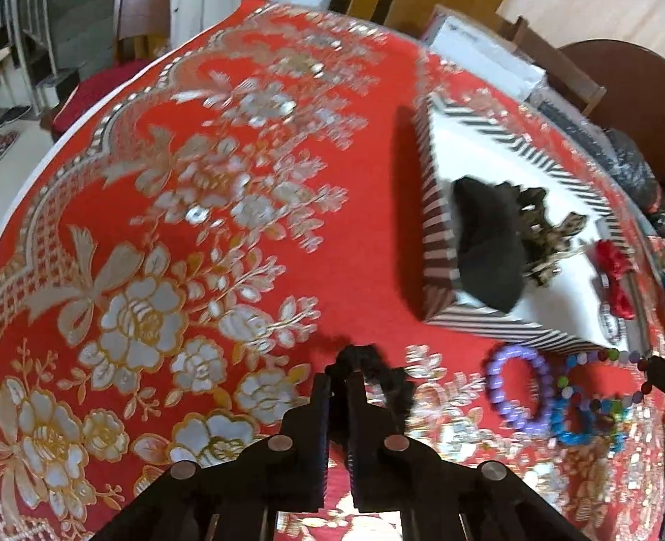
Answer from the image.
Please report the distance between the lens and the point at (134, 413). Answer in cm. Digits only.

11.8

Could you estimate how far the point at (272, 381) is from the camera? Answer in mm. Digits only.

145

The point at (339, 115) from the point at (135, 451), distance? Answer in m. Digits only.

0.290

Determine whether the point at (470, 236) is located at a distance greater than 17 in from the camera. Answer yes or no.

No

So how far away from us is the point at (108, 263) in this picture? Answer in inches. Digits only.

5.8

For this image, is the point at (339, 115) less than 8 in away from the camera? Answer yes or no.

No

